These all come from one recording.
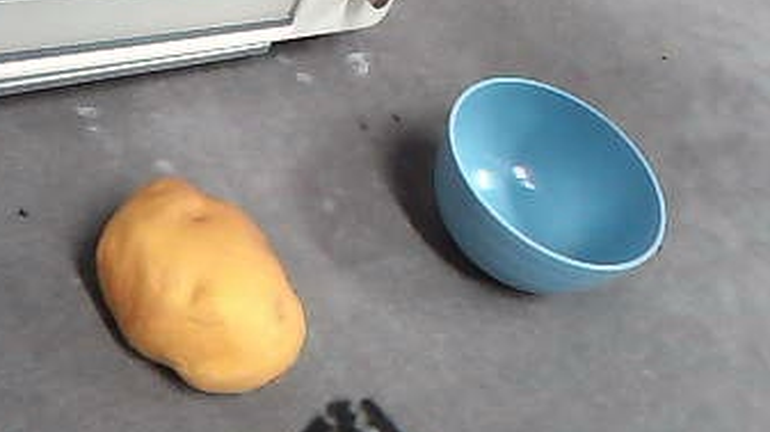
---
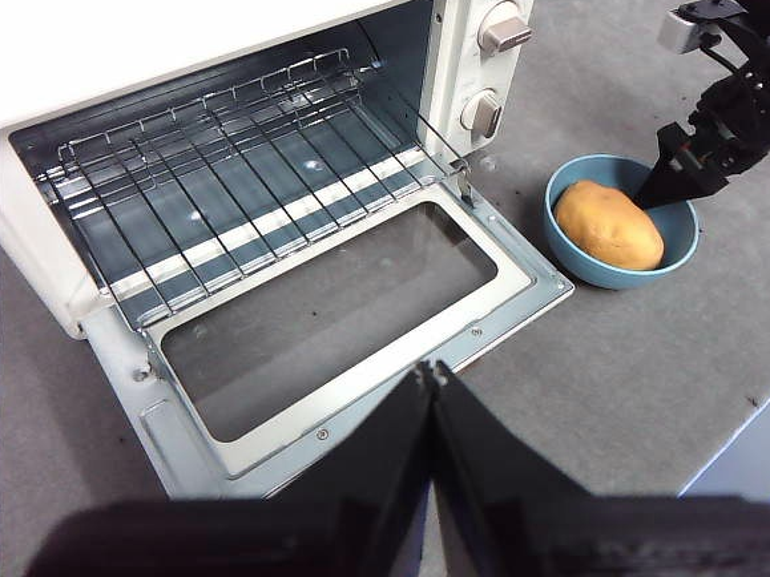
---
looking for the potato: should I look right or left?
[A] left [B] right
[B]
